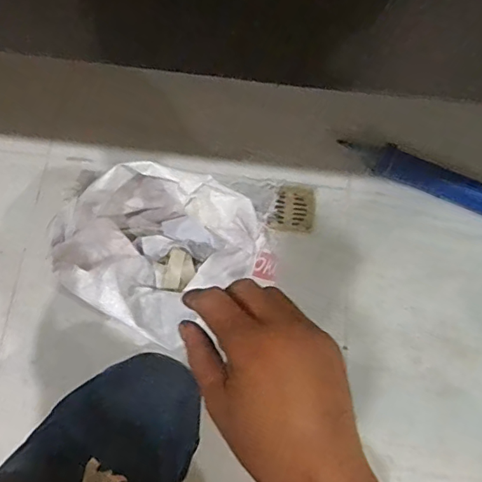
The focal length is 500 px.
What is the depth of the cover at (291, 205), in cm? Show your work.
Opposite edges: (291, 183), (291, 231)
Physical size ≈ 9.3 cm
Size in pixels = 231 − 183 = 48 px
Depth = focal length × physical size / size in pixels = 500 × 9.3 / 48 = 96.9 cm
